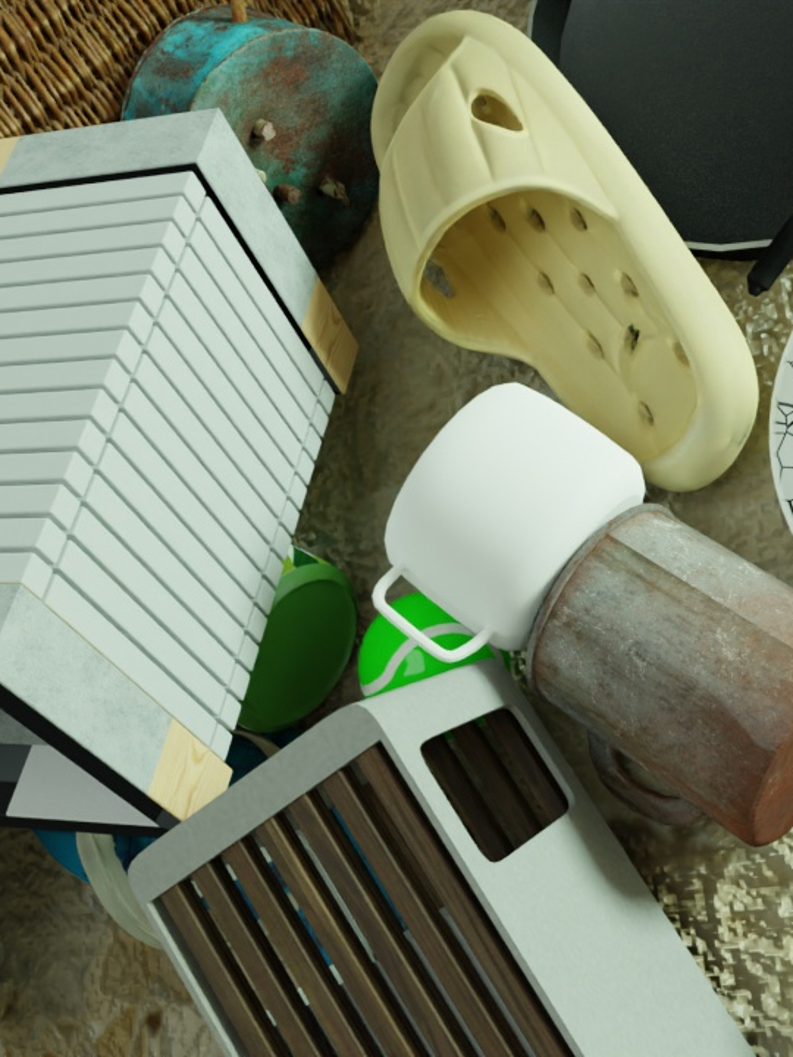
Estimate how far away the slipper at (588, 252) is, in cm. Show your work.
Edge pixels: (397, 48), (713, 482)
Physical span across the view: about 22.6 cm
Span in pixels = sqrt((713 - 397)^2 + (482 - 48)^2) = 537 px
Focal length: about 1350 px
Depth = focal length * physical span / span in pixels = 1350 * 22.6 / 537 = 56.8 cm
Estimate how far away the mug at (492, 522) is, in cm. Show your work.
Edge pixels: (581, 418), (403, 633)
Physical span across the view: about 11.1 cm
Span in pixels = sqrt((581 - 403)^2 + (633 - 418)^2) = 279 px
Depth = focal length * physical span / span in pixels = 1350 * 11.1 / 279 = 53.7 cm
